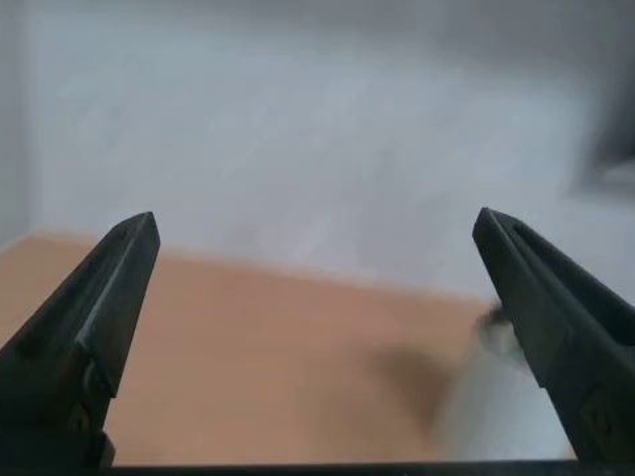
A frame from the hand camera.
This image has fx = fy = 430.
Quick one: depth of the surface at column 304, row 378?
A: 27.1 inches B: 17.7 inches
A
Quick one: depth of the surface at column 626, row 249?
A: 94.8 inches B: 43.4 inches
B
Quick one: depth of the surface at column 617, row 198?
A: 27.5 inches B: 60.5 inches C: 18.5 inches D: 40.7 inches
D
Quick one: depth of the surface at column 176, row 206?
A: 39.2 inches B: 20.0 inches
A
